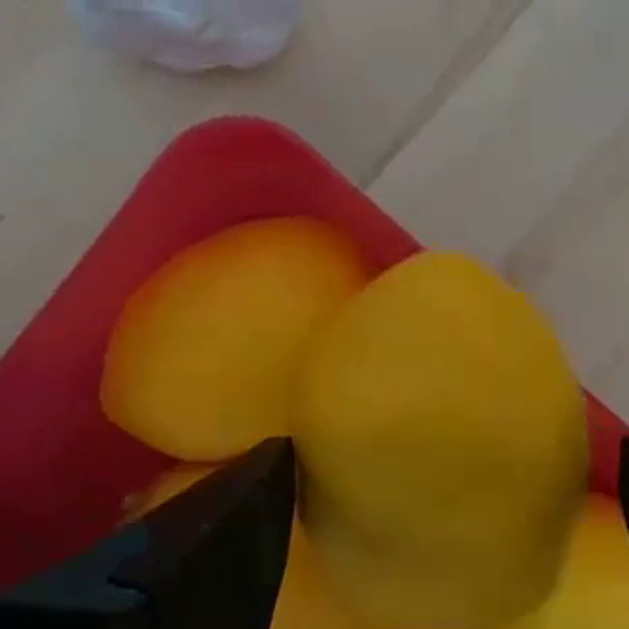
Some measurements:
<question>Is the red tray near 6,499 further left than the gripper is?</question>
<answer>yep</answer>
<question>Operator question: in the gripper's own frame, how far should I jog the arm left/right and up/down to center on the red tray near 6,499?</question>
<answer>left: 0.108 metres and down: 0.030 metres</answer>
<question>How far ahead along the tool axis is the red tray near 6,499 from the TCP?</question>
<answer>0.032 metres</answer>
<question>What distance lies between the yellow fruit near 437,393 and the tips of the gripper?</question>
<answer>0.016 metres</answer>
